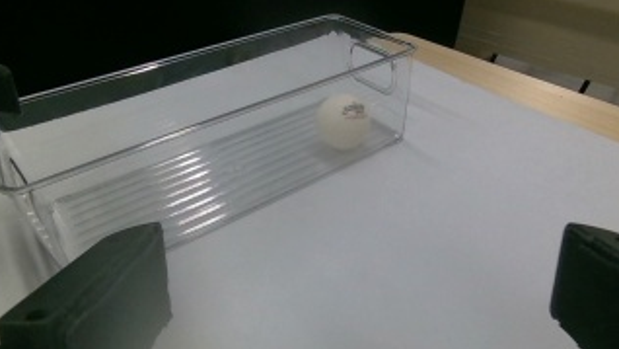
From the viewpoint of this photo, the bin at (201, 86) is 31 centimetres away.
At its longest, the bin at (201, 86) measures roughly 25 centimetres.
